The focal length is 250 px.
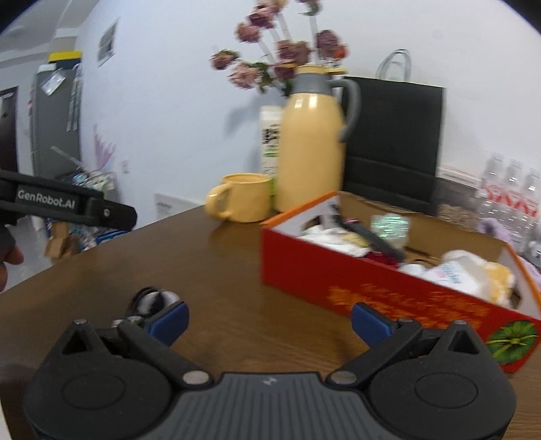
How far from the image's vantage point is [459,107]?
434 mm

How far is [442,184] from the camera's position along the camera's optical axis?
44.1 centimetres

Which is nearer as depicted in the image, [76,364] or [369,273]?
[76,364]

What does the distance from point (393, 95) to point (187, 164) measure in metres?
0.89

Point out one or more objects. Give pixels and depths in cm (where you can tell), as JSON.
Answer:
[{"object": "glittery ball", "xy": [389, 225], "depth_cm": 35.8}, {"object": "plush toy", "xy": [473, 271], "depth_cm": 19.6}, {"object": "black cable", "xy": [379, 242]}, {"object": "red cardboard box", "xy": [379, 291], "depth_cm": 21.1}]

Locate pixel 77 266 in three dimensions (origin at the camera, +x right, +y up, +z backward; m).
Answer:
(-0.297, -0.034, -0.299)

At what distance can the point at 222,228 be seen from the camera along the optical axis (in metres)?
0.45

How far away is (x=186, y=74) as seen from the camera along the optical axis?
34.62 inches

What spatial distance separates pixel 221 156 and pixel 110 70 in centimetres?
140.3

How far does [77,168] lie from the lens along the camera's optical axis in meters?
1.93

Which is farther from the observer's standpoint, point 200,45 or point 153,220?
point 153,220

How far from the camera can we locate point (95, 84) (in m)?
1.40

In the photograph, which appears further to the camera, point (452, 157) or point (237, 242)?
point (452, 157)

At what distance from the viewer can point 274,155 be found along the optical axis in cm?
60.1

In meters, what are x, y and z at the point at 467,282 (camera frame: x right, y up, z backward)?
(0.193, -0.037, -0.189)

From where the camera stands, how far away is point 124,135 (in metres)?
1.30

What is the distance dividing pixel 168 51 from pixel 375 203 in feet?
3.95

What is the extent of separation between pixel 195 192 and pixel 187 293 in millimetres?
889
